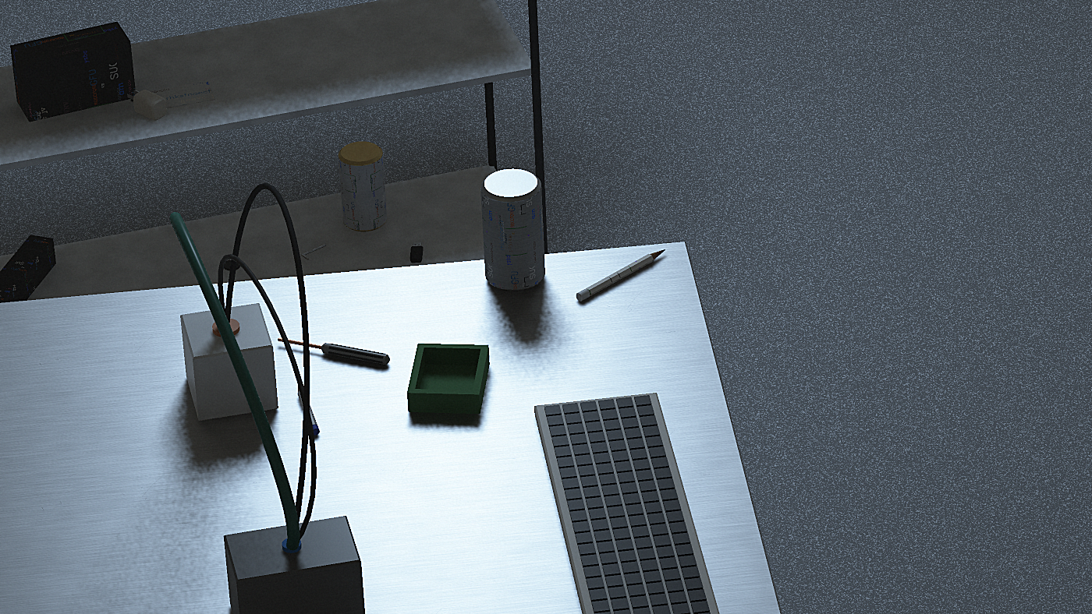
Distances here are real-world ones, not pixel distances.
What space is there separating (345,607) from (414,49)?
2102 millimetres

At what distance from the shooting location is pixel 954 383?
5.921 meters

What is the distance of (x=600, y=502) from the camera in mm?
4270

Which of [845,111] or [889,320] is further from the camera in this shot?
[845,111]

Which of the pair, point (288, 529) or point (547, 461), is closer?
point (288, 529)

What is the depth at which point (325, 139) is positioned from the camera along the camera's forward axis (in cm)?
654.0

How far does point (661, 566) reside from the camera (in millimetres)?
4177

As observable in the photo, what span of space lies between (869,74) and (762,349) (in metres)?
0.792

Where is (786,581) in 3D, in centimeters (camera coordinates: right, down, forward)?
(31.6, 36.1, 555.2)

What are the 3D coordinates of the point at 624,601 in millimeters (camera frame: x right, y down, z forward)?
(77, 287, 4132)

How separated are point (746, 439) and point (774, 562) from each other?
28.4cm

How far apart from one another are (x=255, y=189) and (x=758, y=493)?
1.611 m

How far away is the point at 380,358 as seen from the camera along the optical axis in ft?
14.817

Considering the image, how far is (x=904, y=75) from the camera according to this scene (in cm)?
664.1

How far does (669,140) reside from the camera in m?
6.501

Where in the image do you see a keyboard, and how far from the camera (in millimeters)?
(623, 507), 4267 millimeters

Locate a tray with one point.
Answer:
(448,378)

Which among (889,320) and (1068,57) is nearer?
(889,320)

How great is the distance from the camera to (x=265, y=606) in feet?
13.416
